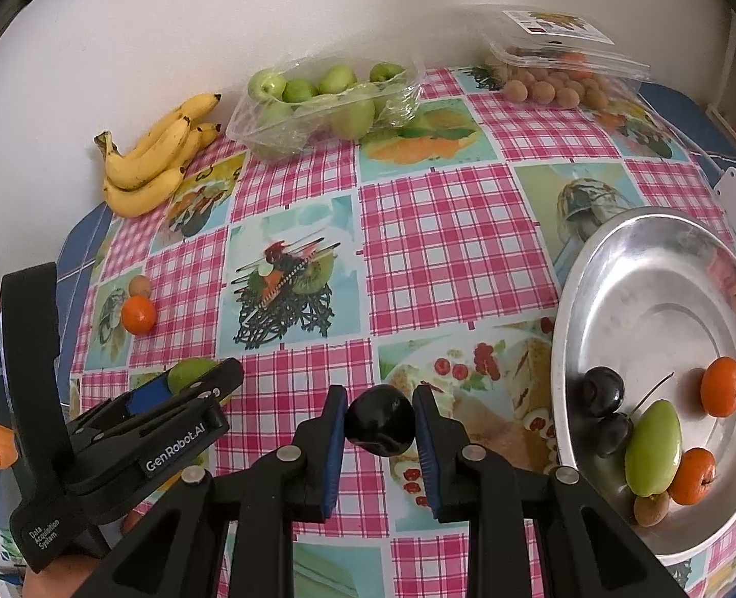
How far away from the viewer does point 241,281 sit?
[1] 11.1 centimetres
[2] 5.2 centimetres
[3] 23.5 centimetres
3
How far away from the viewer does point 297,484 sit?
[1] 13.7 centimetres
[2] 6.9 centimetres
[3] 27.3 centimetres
2
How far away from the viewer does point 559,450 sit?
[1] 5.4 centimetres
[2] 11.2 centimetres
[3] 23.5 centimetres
2
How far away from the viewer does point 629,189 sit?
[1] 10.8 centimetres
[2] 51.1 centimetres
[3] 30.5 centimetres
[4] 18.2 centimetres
4
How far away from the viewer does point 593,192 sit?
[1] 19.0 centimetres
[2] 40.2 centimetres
1
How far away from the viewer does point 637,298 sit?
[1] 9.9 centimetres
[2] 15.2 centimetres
2
